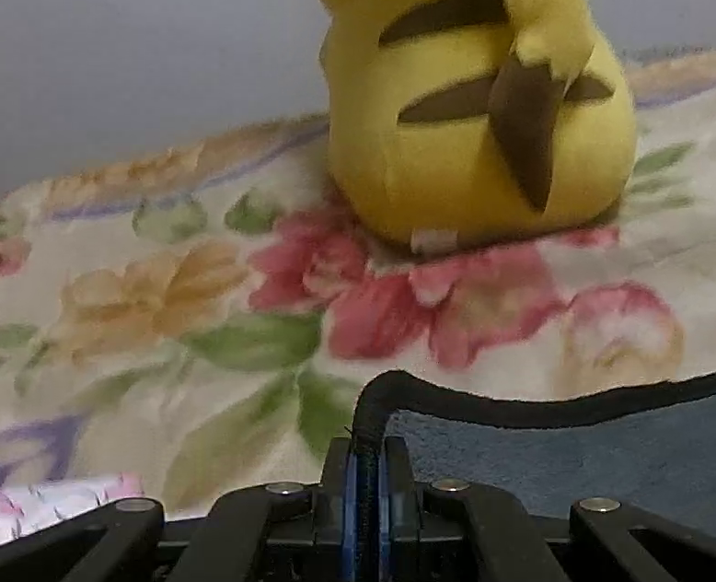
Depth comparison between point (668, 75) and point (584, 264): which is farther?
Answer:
That's point (668, 75).
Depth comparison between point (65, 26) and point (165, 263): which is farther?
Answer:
That's point (65, 26).
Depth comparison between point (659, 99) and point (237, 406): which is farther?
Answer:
That's point (659, 99).
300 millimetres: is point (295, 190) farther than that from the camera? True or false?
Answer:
True
